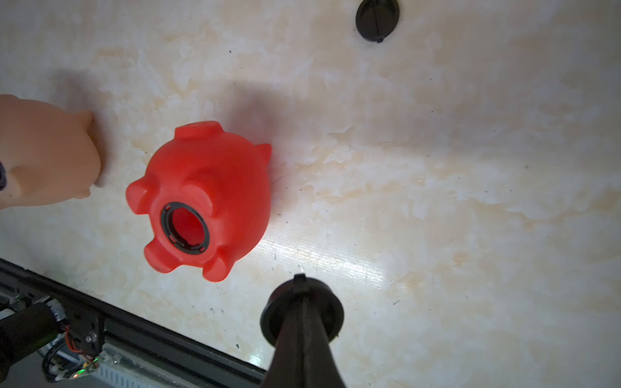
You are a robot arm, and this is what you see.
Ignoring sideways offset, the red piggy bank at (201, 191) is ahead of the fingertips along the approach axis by 0.067 m.
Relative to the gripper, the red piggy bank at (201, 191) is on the left.
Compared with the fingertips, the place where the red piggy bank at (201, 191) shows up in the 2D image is higher.
